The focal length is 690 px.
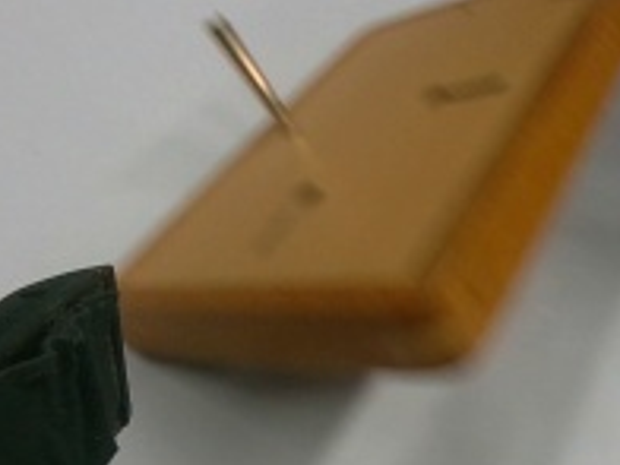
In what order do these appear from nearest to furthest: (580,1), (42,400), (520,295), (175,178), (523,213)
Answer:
1. (42,400)
2. (523,213)
3. (580,1)
4. (520,295)
5. (175,178)

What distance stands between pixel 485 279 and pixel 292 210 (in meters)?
0.064

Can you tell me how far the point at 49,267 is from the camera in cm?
23.0

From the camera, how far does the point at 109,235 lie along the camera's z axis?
239mm

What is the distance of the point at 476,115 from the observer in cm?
18.0

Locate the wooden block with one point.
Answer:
[409, 194]

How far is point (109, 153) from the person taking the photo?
26.6cm

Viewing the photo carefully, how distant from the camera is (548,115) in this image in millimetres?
167

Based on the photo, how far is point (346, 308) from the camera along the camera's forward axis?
0.143 meters

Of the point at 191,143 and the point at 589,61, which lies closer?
the point at 589,61

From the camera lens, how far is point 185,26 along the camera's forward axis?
1.049 feet

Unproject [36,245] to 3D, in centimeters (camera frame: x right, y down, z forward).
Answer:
(-8.9, 0.5, 23.6)

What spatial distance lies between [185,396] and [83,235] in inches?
2.82

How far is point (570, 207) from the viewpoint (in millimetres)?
256

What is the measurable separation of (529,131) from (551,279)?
0.286ft

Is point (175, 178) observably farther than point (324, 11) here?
No

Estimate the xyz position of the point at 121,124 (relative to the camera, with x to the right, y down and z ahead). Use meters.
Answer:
(-0.071, -0.041, 0.276)

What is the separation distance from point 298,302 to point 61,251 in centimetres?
11.5
